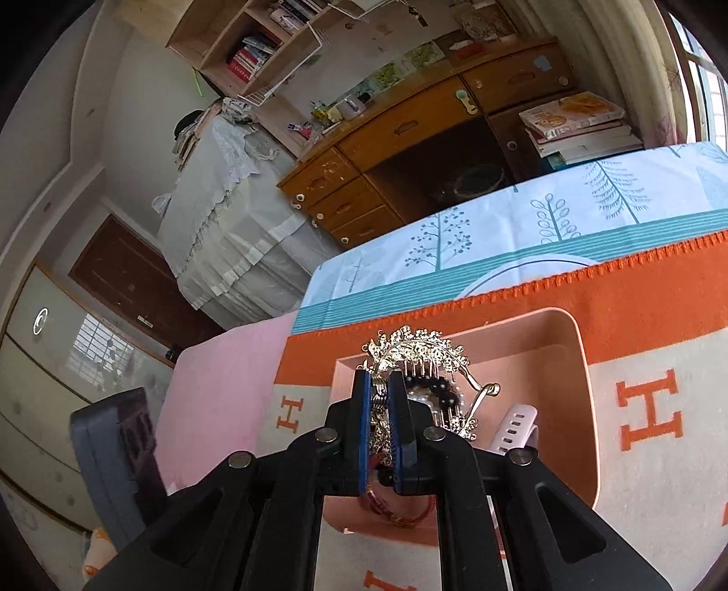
In this photo, of the gold hair comb @ (422, 350) and the spot at pixel (196, 305), the more distant one is the spot at pixel (196, 305).
Between the box @ (581, 363) and the gold hair comb @ (422, 350), the distance is 3.4 inches.
Measured in 3D, the distance from the spot at pixel (490, 137) to the spot at pixel (196, 305) is 92.1 inches.
Along the optical axis, the spot at pixel (199, 115) is offset behind the spot at pixel (558, 473) by 33.4 inches.
